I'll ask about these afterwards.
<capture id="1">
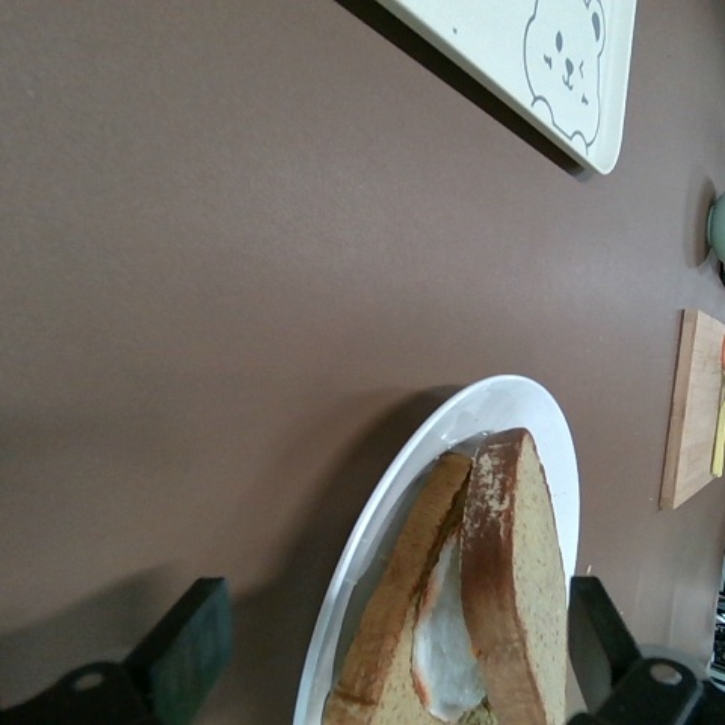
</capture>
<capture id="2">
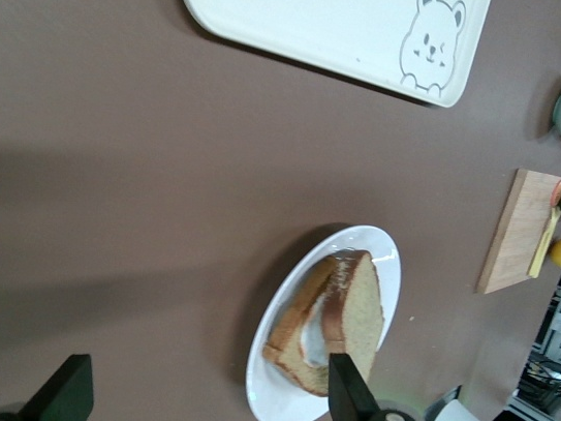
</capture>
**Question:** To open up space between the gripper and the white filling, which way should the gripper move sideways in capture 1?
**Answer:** Left.

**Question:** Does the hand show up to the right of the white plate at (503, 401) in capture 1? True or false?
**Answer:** False.

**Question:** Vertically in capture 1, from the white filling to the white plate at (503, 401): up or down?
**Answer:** Up.

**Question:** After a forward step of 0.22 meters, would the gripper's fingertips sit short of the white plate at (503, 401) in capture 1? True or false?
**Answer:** False.

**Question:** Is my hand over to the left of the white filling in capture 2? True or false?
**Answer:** True.

